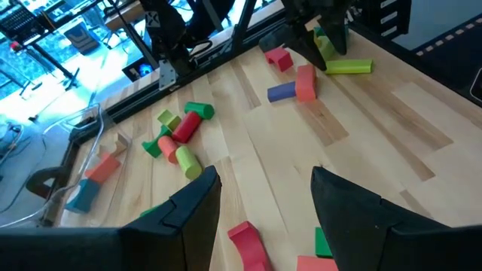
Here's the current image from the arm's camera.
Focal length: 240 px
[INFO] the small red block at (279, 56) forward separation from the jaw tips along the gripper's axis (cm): 41.1
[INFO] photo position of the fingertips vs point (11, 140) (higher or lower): lower
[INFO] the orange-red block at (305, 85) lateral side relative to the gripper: right
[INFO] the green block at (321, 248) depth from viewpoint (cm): 25.4
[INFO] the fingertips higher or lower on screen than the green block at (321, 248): higher
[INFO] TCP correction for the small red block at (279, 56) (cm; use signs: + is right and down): [5.9, -4.2]
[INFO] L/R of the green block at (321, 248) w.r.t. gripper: right
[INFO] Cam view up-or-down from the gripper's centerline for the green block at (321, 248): down
